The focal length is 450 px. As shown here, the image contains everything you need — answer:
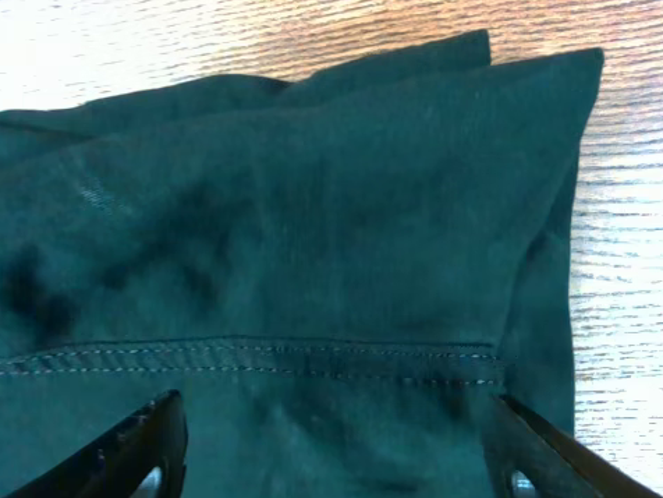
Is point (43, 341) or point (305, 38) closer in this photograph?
point (305, 38)

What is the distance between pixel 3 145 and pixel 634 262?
0.613 feet

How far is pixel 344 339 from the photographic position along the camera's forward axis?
129mm

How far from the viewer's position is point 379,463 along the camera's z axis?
12.8 centimetres

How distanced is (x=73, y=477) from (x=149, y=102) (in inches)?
4.12

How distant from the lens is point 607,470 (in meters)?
0.061

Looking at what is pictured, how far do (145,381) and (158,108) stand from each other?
83 millimetres

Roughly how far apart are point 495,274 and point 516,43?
0.060 m

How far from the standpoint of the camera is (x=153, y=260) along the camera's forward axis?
0.137m

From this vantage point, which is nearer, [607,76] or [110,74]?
[607,76]

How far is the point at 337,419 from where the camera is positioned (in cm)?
13.0

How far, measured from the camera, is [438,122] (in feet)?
0.369

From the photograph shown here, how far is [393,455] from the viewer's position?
127 mm

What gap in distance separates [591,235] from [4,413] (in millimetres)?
191

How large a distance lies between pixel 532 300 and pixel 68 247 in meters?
0.136

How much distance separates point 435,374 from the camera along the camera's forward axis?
0.124 meters

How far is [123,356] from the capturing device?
14.3 cm

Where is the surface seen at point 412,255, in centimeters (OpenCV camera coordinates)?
(2.2, 0.2, 12.1)

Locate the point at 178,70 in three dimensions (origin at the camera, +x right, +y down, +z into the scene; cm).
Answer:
(-4.4, -5.1, 13.1)

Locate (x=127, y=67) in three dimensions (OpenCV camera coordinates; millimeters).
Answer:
(-60, -53, 133)

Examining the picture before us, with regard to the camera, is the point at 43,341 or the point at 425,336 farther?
the point at 43,341
